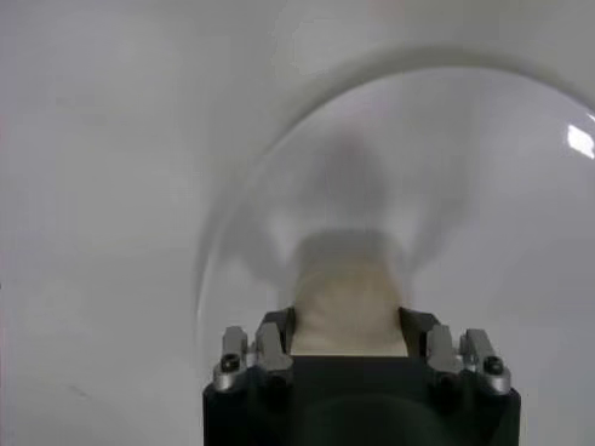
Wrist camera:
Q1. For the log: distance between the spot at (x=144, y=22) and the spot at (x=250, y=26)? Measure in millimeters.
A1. 64 mm.

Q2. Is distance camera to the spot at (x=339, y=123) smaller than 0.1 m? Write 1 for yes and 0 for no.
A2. 0

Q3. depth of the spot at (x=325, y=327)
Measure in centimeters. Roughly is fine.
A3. 23 cm.

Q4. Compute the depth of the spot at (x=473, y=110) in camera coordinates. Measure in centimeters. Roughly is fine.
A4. 24 cm.

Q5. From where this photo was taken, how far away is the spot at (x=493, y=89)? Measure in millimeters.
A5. 236 mm.

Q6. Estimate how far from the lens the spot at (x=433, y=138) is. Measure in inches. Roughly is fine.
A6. 10 in.

